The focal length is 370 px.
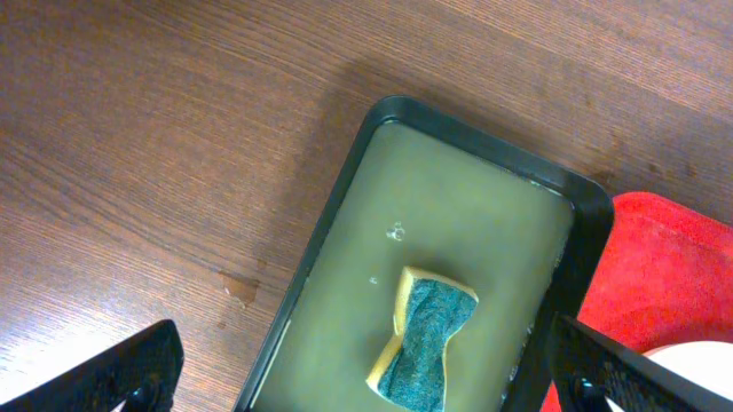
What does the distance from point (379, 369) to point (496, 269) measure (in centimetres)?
11.6

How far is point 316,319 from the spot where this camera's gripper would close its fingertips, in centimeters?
19.5

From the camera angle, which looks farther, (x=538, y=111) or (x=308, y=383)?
(x=538, y=111)

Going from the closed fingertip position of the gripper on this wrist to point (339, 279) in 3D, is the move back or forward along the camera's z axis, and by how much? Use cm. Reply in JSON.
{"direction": "forward", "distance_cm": 18.7}

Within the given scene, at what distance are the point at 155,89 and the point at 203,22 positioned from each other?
0.067 m

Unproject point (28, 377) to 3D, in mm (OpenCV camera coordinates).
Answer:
(-248, 124, 269)

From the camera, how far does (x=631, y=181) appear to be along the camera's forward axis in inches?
12.07

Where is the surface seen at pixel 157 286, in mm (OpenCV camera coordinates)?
(-159, 60, 279)

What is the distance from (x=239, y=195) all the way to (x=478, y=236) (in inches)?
7.40

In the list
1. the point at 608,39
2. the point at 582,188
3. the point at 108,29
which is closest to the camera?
the point at 582,188

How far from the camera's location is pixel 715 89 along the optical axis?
12.48 inches

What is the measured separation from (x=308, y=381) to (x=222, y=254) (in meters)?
0.115

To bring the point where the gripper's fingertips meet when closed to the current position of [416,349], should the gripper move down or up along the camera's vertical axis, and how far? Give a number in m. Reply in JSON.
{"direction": "down", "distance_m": 0.065}

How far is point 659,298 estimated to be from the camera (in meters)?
0.296

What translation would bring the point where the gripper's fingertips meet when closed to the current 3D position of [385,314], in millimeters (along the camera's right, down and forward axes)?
(14, 48, 187)

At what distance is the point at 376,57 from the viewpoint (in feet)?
0.995

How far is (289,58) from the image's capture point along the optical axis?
0.982ft

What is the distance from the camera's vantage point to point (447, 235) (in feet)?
0.950

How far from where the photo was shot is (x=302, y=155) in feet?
0.962

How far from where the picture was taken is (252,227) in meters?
0.286

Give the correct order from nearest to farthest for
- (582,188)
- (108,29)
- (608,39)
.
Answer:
(582,188) < (108,29) < (608,39)

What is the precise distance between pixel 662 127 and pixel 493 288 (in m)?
0.203

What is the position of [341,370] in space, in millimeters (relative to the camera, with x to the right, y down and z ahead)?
(-20, 122, 278)

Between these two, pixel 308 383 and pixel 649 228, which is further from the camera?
pixel 649 228

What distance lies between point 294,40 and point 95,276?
0.238 metres

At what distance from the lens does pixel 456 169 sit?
29.3cm

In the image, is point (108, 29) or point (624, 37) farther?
point (624, 37)
